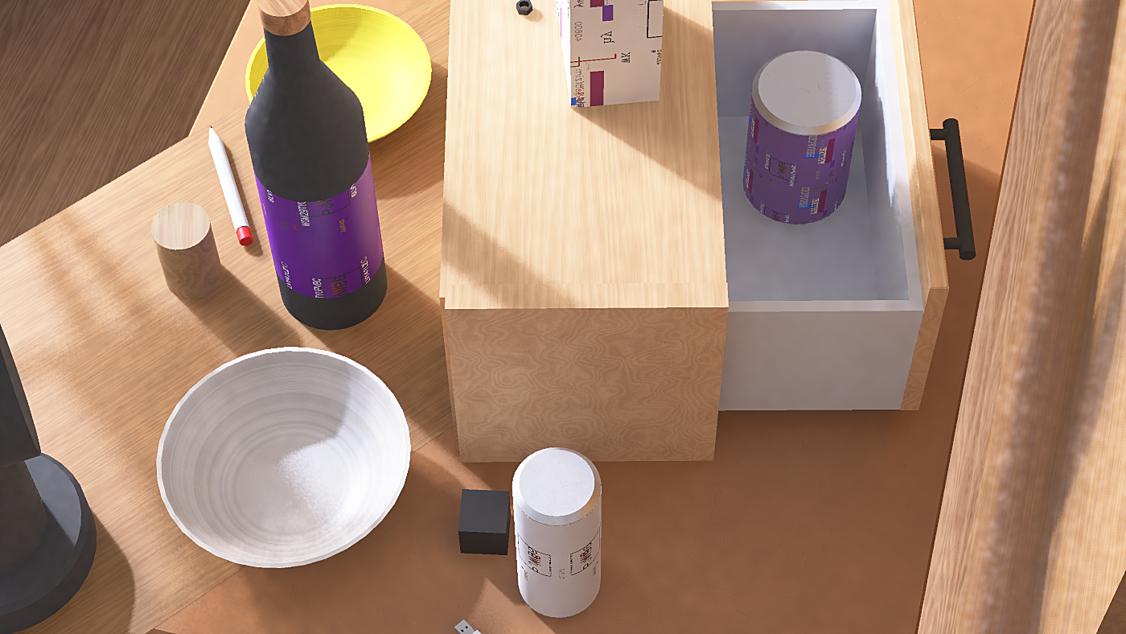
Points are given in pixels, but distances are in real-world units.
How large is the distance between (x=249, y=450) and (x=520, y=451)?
18.3cm

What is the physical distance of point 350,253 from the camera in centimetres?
140.8

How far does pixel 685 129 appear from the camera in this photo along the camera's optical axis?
1.335 m

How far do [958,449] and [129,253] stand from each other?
3.268ft

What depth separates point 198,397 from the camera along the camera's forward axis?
1400 millimetres

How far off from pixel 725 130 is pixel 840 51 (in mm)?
107

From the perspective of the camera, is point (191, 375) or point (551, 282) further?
point (191, 375)

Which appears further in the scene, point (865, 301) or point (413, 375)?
point (413, 375)

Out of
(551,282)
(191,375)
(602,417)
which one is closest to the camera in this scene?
(551,282)

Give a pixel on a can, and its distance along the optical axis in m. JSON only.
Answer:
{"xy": [800, 136], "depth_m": 1.407}

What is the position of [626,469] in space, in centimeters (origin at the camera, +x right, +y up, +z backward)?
(4.3, -10.2, -141.1)

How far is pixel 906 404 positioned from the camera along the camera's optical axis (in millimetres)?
1404

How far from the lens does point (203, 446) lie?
140.2 cm

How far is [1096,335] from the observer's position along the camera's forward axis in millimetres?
1308

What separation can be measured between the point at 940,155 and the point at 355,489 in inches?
19.74

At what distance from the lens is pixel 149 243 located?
151.7 centimetres

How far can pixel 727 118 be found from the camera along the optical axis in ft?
5.081

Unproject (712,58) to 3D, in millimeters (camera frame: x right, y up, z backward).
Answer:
(97, 168, -1367)
